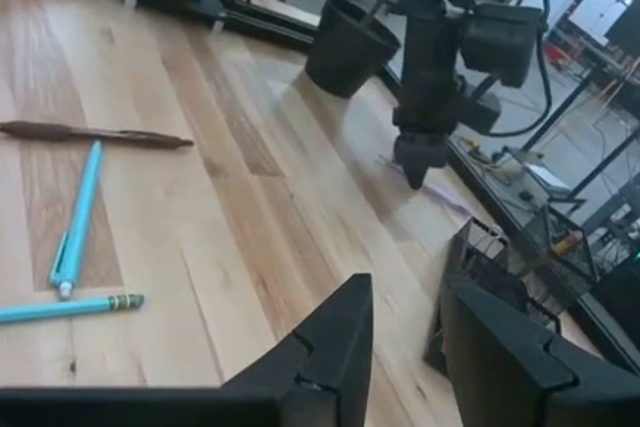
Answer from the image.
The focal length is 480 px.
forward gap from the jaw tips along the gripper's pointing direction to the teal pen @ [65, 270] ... 14.6 centimeters.
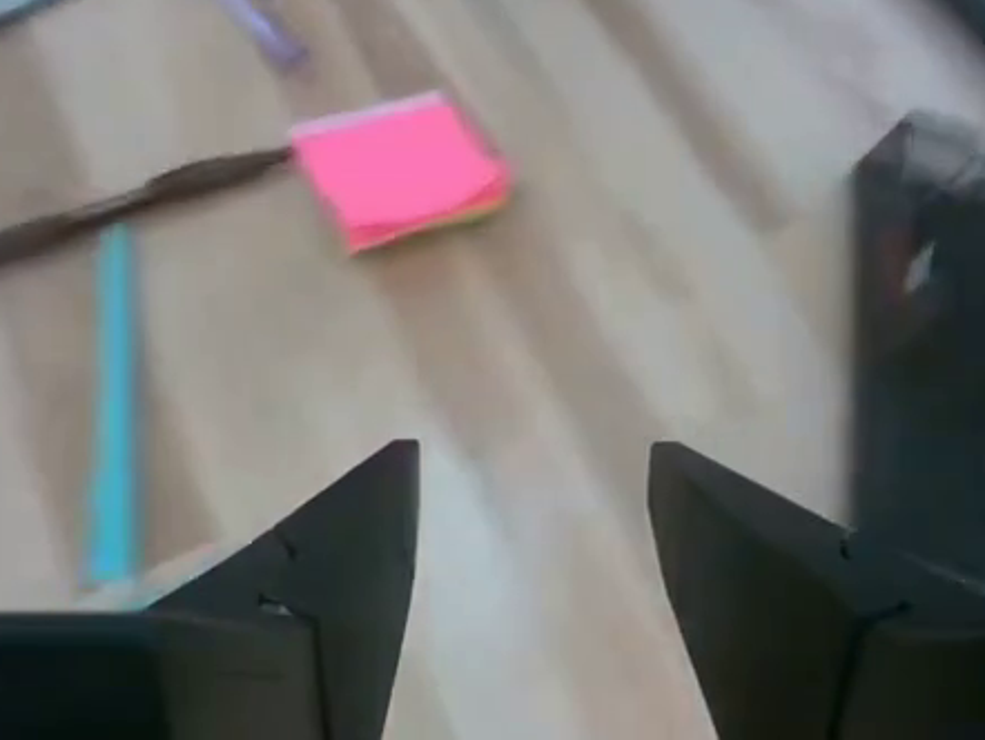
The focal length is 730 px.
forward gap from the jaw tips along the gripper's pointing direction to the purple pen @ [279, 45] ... 27.4 centimeters.
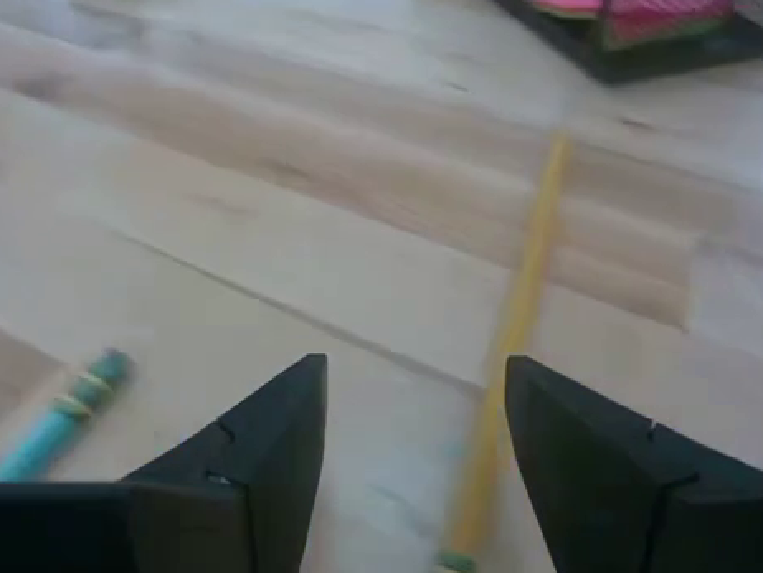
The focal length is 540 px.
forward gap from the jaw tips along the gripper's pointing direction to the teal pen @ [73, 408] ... 1.4 centimeters.
